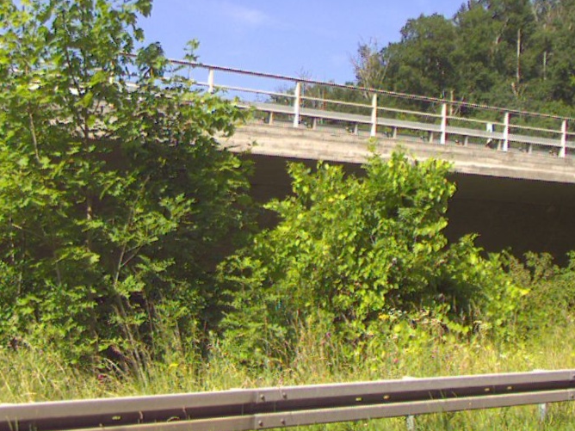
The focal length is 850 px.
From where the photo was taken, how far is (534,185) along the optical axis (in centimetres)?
2806

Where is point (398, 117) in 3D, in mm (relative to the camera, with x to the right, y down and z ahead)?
(2733, -2396, 23175)

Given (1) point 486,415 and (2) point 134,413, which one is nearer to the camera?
(2) point 134,413

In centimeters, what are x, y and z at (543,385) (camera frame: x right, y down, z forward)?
(242, 160, 871)

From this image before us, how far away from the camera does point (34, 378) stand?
7533mm

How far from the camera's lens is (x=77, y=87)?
1021cm

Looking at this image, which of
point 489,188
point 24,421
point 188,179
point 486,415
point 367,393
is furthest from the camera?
point 489,188

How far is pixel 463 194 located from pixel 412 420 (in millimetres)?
21660

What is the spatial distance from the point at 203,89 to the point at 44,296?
3.77m

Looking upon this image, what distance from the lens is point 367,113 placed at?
69.3ft

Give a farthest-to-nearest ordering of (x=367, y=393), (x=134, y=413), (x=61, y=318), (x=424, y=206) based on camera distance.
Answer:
(x=424, y=206) → (x=61, y=318) → (x=367, y=393) → (x=134, y=413)

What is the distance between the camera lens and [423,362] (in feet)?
29.1

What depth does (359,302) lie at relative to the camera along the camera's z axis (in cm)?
1267

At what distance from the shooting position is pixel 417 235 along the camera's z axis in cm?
1351

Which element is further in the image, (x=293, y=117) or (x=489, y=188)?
(x=489, y=188)

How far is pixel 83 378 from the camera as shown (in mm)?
8175

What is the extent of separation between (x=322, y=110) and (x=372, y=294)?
959 cm

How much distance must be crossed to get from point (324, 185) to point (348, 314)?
7.24 feet

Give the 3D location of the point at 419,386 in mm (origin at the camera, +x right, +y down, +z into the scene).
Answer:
(1125, 1446, 7679)

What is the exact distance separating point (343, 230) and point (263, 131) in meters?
6.60

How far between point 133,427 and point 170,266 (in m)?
5.51

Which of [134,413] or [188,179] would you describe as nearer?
[134,413]

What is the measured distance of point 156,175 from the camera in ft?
36.8
